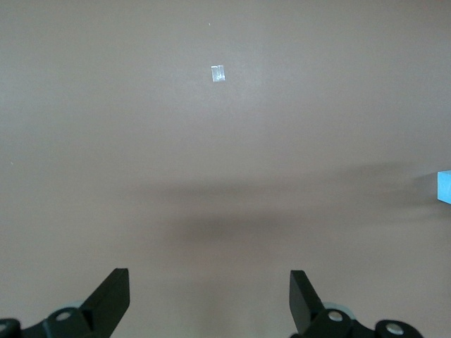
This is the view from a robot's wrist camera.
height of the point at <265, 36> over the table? Relative to the table, the height of the point at <265, 36> is 0.0 cm.
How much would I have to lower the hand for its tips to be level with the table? The fingertips are 41.0 cm off the table.
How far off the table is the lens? The camera is 55.9 cm above the table.
